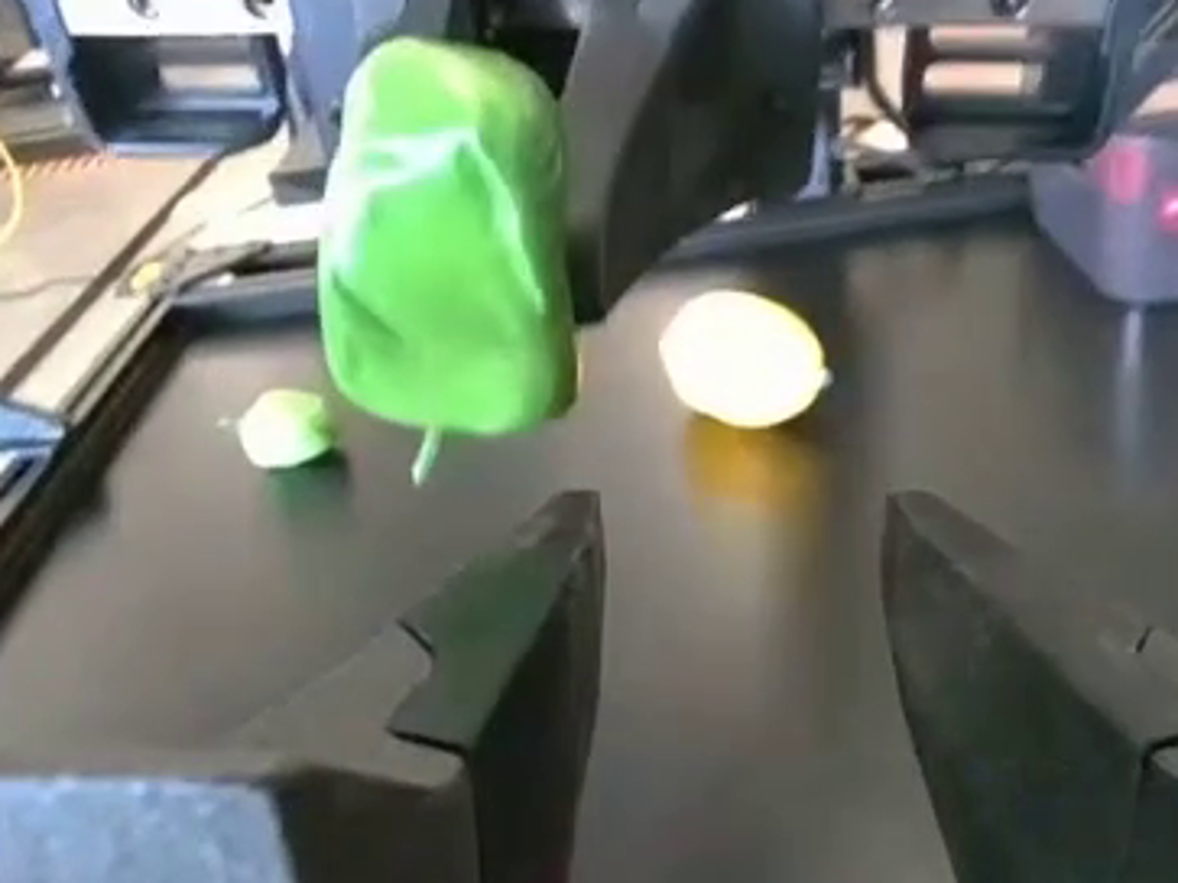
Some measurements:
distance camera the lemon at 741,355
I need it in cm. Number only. 41.8
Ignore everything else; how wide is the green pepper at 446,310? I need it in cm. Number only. 2.2
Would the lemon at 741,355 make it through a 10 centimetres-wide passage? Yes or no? Yes
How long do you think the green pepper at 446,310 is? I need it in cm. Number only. 3.7
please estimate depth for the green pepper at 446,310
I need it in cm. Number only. 9.7
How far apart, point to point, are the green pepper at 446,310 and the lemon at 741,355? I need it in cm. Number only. 32.5
